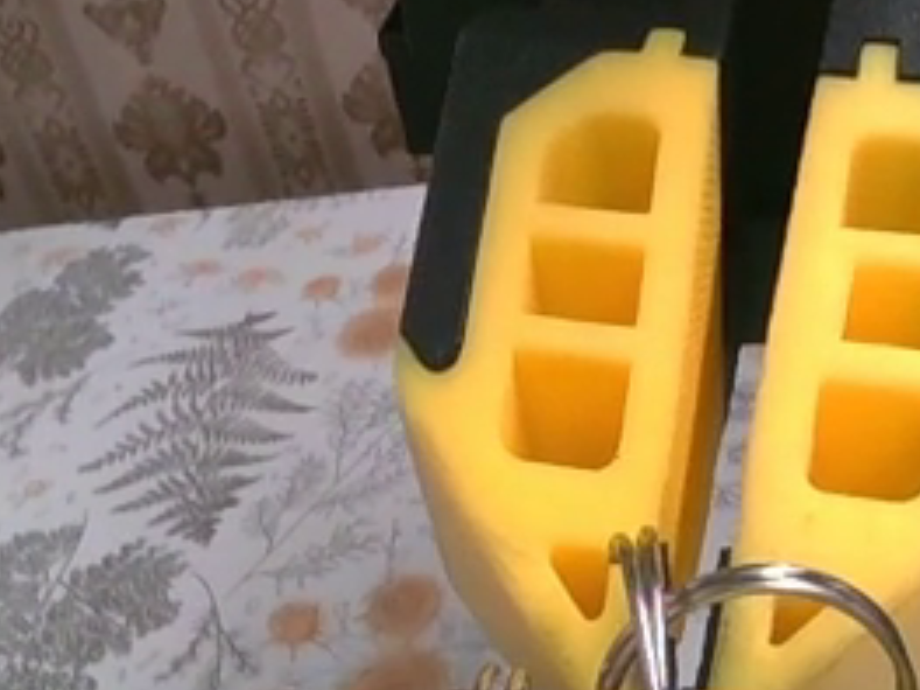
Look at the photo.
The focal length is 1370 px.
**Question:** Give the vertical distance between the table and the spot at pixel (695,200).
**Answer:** 11.1 inches

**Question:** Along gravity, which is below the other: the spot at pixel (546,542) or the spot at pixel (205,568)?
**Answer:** the spot at pixel (205,568)

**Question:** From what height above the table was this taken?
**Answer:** 13.6 inches

